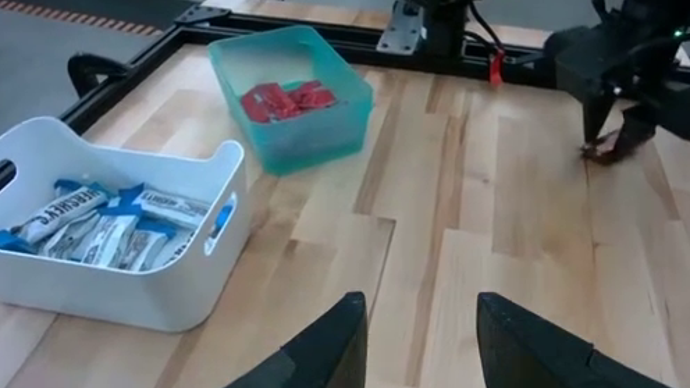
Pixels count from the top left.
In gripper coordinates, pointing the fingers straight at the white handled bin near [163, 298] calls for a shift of 153 millimetres left and 84 millimetres down.
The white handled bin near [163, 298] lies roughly 238 millimetres from the fingertips.
